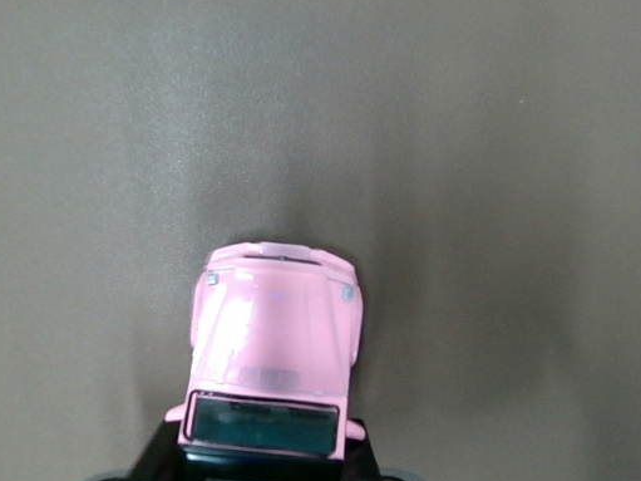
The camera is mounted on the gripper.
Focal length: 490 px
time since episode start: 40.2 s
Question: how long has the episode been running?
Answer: it's been running for 40.2 s.

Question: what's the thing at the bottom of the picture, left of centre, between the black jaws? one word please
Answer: car

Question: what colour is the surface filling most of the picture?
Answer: dull grey

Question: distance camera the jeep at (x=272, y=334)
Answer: 0.138m

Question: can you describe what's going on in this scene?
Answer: a pink toy car with a dark windscreen is at the bottom of the view, seen from above, with black gripper parts on either side of it. the rest of the picture is a plain grey surface with some soft shadows and a faint shine.

